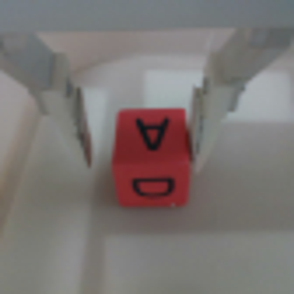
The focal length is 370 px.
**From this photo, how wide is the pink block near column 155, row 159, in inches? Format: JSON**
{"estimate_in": 1.3}

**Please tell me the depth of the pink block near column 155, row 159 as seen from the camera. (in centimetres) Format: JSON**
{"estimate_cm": 16.6}

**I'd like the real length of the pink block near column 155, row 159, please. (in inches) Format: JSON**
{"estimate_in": 1.8}

